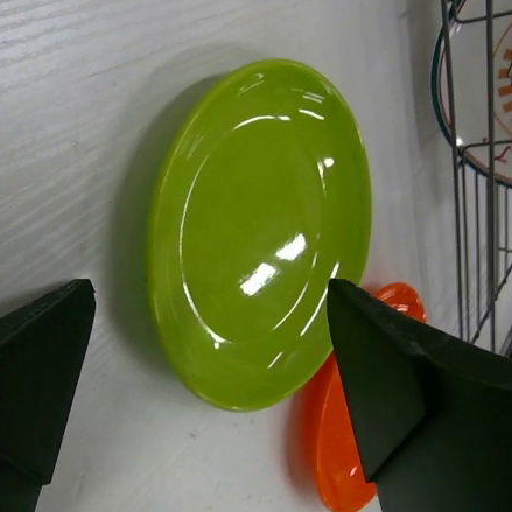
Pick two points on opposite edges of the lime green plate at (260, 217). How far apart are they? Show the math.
Actual span ≈ 14.5 cm
Edges: (259, 62), (259, 407)
Span in pixels = 407 - 62 = 345 px
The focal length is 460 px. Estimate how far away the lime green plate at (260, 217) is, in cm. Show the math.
Distance from the camera = focal length · actual span / span in pixels = 460 · 14.5 / 345 = 19.3 cm
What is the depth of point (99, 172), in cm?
14.7
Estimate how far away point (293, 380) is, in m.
0.221
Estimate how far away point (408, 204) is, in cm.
32.6
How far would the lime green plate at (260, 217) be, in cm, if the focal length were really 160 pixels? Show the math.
Distance from the camera = focal length · actual span / span in pixels = 160 · 14.5 / 345 = 6.7 cm
